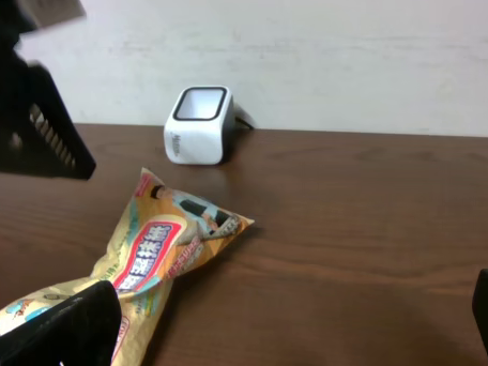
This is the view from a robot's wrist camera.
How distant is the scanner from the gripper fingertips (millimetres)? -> 425 mm.
